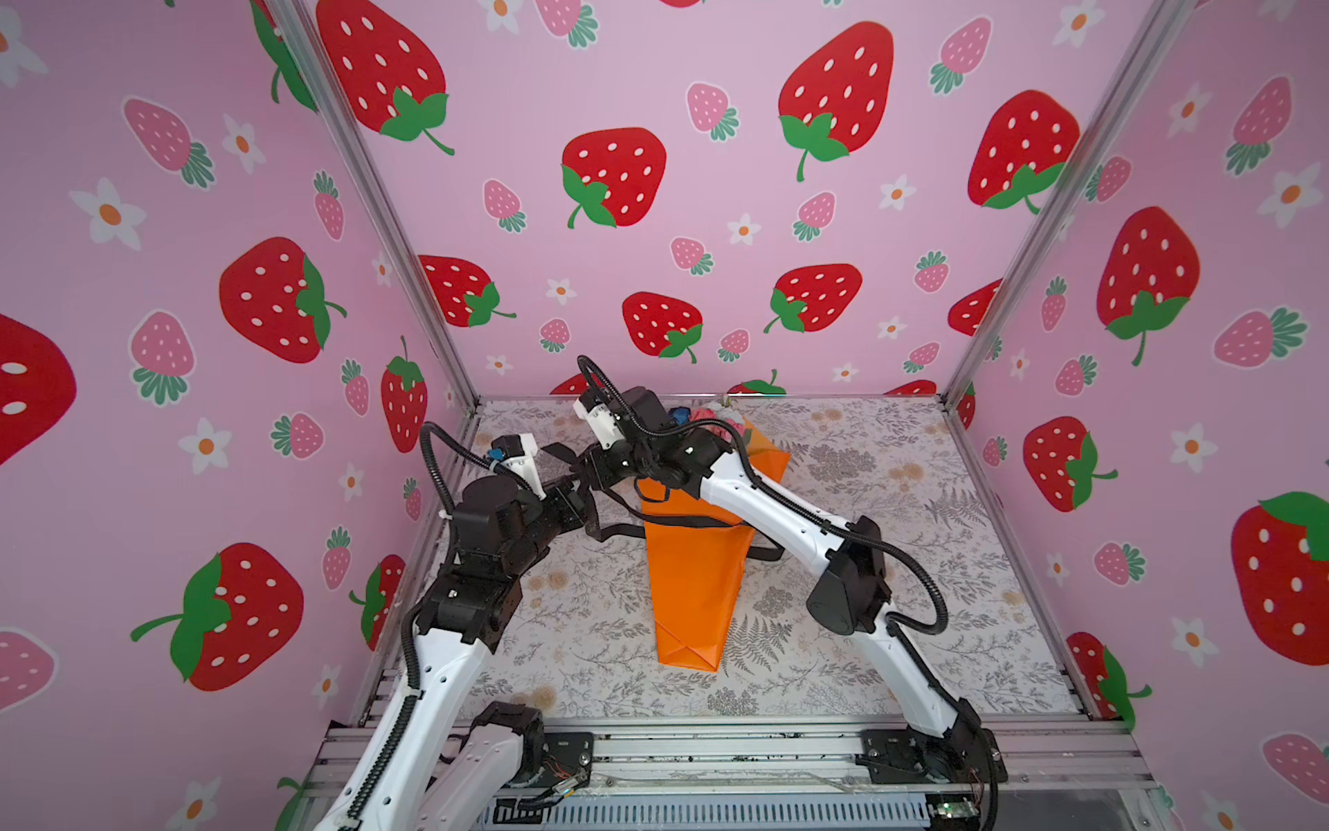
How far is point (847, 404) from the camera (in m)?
1.24
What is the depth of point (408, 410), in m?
1.01
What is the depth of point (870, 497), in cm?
106.3
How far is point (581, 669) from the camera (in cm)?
84.1
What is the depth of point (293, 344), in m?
0.72
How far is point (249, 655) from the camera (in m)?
0.64
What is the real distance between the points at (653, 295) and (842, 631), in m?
0.75
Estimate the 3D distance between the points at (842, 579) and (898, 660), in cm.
16.9
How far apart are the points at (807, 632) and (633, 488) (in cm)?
40.6
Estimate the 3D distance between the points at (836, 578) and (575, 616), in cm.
53.5
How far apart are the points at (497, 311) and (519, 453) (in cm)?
57.8
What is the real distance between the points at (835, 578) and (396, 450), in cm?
85.1
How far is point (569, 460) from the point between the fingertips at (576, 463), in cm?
1.3
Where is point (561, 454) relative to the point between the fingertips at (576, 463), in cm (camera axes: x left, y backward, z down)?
2.7, -0.5, -1.5
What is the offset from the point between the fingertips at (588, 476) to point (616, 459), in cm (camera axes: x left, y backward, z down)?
-4.1, -0.4, -2.4
